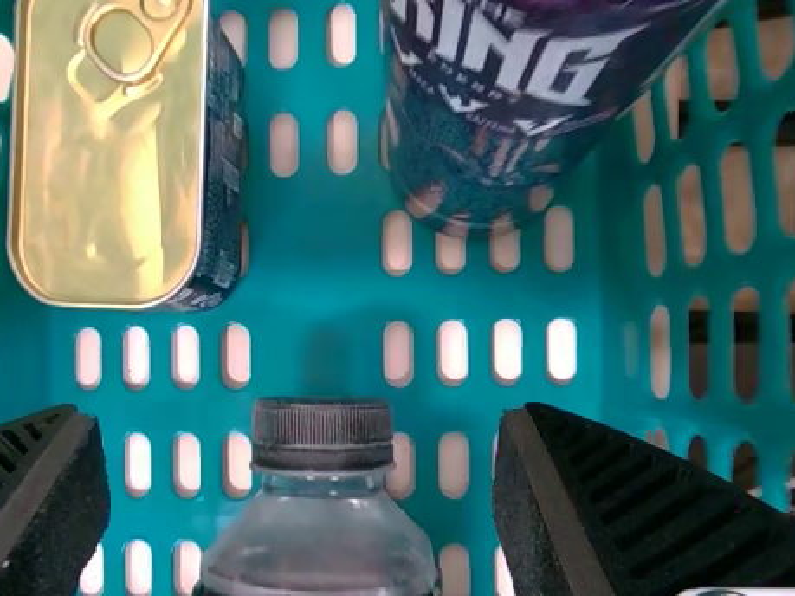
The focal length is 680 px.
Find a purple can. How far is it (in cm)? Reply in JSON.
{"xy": [517, 54], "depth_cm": 9.4}
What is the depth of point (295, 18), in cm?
23.1
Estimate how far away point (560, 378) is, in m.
0.223
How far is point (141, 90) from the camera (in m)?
0.185
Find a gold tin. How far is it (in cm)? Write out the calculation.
Location: (109, 123)
Edges: (12, 129), (204, 135)
Size in the image = sqrt((204 - 12)^2 + (135 - 129)^2) = 192 px
True size ≈ 5.5 cm
Distance from the camera = focal length * true size / size in the image = 680 * 5.5 / 192 = 19.5 cm
